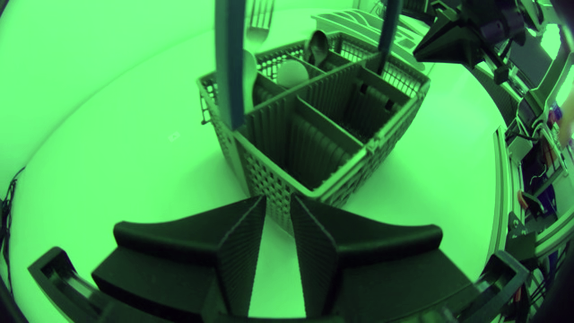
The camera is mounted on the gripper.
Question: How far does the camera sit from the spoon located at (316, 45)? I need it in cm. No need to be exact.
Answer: approximately 22 cm

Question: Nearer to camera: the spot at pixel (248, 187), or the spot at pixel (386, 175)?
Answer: the spot at pixel (248, 187)

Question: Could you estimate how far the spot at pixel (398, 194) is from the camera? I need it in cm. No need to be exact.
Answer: approximately 22 cm

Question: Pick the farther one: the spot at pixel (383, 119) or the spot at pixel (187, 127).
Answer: the spot at pixel (187, 127)

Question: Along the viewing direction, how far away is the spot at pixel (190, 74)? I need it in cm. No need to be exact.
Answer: approximately 39 cm

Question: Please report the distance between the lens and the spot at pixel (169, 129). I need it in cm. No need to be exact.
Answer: approximately 29 cm

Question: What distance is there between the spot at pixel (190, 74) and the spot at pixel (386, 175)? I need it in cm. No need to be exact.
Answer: approximately 41 cm

